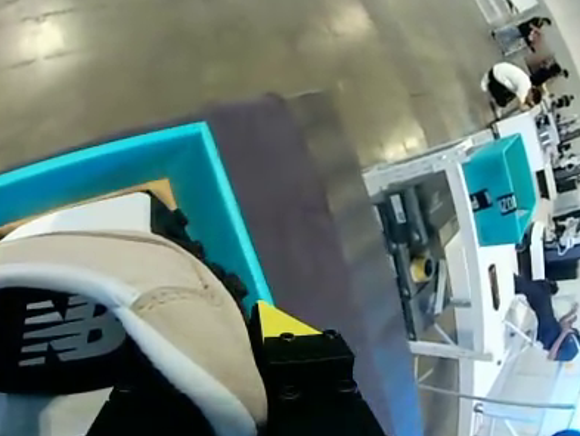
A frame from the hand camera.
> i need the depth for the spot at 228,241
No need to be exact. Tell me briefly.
Approximately 25 cm.
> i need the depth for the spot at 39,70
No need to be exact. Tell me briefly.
Approximately 82 cm.
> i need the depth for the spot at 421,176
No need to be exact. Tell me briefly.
Approximately 110 cm.
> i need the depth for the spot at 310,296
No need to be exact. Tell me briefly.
Approximately 44 cm.
